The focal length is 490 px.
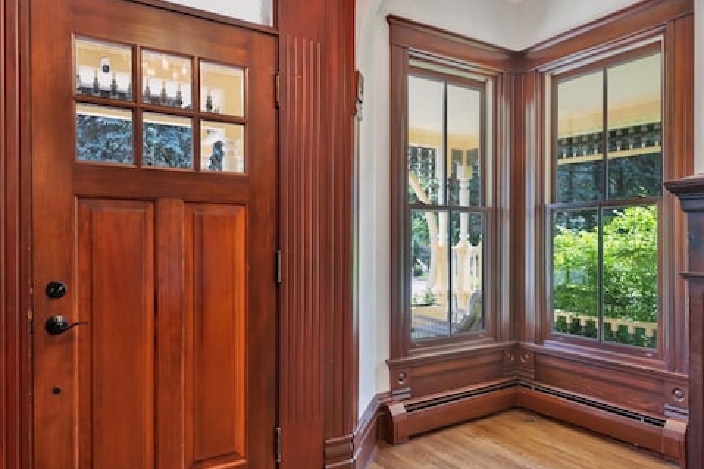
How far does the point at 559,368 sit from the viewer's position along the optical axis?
344 centimetres

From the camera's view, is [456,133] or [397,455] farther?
[456,133]

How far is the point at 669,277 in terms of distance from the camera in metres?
2.93

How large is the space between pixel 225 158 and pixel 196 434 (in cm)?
115

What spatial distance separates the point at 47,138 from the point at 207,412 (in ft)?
3.98

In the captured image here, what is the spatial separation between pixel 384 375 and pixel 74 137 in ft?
7.16

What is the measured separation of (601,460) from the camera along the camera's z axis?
9.08 ft

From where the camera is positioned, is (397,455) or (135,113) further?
(397,455)

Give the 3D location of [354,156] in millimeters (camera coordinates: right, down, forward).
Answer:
(14, -387, 2427)

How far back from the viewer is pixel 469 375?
11.3 ft

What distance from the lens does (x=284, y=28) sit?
216 centimetres

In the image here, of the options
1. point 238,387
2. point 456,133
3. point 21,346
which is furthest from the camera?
point 456,133

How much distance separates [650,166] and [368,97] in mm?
1802

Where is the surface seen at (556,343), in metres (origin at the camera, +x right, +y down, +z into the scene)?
(1.45, 0.78, 3.50)

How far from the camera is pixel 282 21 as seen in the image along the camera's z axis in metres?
2.16

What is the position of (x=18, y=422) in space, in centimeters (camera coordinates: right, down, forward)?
(-114, 64, 164)

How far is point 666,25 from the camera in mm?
2912

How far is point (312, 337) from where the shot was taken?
7.34 feet

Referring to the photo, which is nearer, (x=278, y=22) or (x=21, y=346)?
(x=21, y=346)

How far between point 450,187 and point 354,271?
133cm

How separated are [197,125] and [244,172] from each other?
0.88ft

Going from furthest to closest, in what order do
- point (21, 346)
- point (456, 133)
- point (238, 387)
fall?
point (456, 133), point (238, 387), point (21, 346)

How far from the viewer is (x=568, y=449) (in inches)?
115
